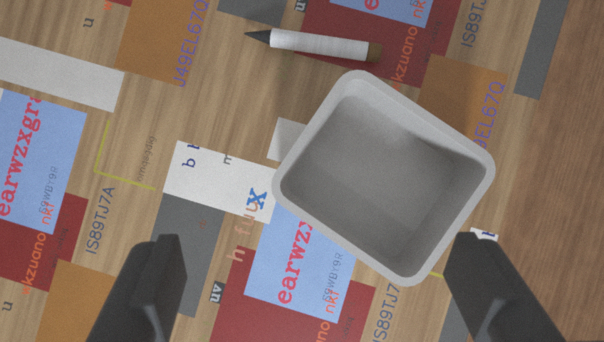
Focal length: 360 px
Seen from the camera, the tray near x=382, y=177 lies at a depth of 23.7 cm.
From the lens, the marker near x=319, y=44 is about 23.1 cm away.
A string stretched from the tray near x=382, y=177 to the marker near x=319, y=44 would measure 9.6 cm.
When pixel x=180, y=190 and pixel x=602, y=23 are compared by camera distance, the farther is pixel x=602, y=23.
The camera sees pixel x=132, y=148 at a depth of 24.8 cm.
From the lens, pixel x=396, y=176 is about 23.7 cm away.
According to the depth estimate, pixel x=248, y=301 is 24.4 cm from the camera.
